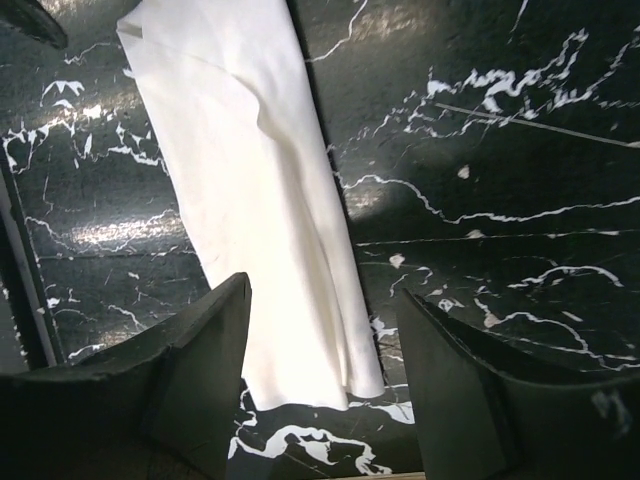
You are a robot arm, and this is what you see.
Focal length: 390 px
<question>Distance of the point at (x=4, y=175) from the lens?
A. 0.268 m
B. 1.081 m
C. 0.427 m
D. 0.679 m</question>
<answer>A</answer>
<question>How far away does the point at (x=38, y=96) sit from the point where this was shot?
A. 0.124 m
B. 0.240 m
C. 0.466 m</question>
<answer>B</answer>
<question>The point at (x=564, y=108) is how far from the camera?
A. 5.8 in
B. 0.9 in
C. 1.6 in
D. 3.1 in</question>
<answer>A</answer>
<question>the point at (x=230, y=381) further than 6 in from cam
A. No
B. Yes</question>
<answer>A</answer>
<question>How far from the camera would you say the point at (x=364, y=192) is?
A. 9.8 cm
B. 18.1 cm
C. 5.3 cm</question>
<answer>B</answer>
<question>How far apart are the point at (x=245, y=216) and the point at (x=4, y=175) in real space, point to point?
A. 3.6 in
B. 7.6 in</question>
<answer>B</answer>
